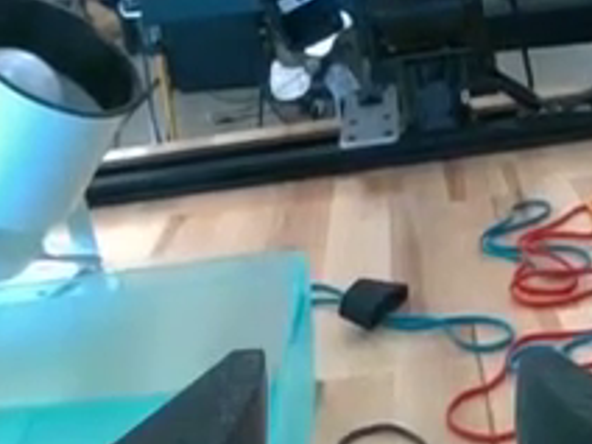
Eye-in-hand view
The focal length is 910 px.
At what distance from the camera does the spot at pixel (350,389) appear?
A. 56 mm
B. 352 mm
C. 103 mm
D. 190 mm
B
What's the depth to the spot at pixel (347,219)?
A. 925 mm
B. 482 mm
C. 131 mm
D. 251 mm
B
What's the camera depth reading for the spot at pixel (381,277)?
A. 282 mm
B. 423 mm
C. 634 mm
B
Of the spot at pixel (43,395) and the spot at pixel (565,185), which sits deeper in the scene?
A. the spot at pixel (43,395)
B. the spot at pixel (565,185)
B
Looking at this photo, what's the depth of the spot at pixel (224,146)?
A. 609 mm
B. 411 mm
C. 277 mm
D. 187 mm
A
Depth estimate for the spot at pixel (339,437), please.
A. 330 mm
B. 178 mm
A
I'd like to know the distance between the spot at pixel (381,277) and the spot at pixel (347,219).
A. 66 mm
B. 137 mm
C. 285 mm
D. 32 mm
A
